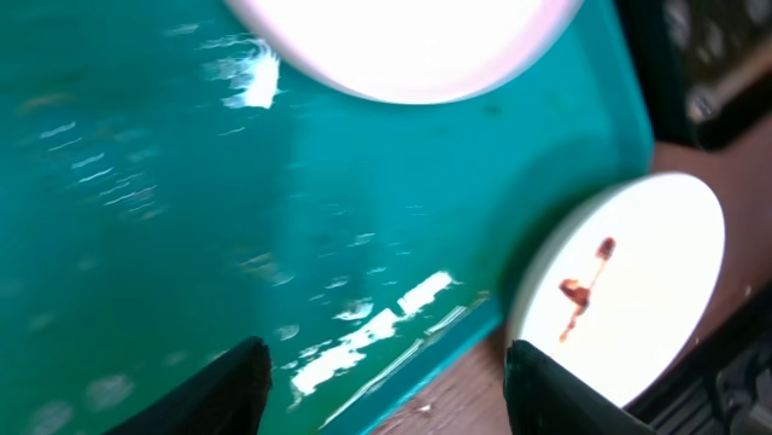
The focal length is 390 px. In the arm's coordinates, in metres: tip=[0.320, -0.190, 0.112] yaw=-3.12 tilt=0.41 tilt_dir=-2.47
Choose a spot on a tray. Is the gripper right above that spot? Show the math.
Tray: pixel (326, 222)
Going straight down, the gripper lands at: (311, 239)
Gap right in the image: about 0.008 m
Gap up in the image: about 0.008 m
Image right, in the arm's axes = (cos(yaw), sin(yaw)) = (cos(-3.12), sin(-3.12)) = (-1.000, -0.022)
Image up, in the arm's axes = (-sin(yaw), cos(yaw)) = (0.022, -1.000)
Move = gap right * image right + gap up * image up = 0.008 * (-1.000, -0.022) + 0.008 * (0.022, -1.000) = (-0.008, -0.008) m
New position = tip + move = (0.320, -0.190) + (-0.008, -0.008) = (0.312, -0.198) m
Distance to move = sqrt((-0.008)^2 + (-0.008)^2) = 0.011 m
Lined up (within 0.02 m)? 0.011 < 0.02, so yes
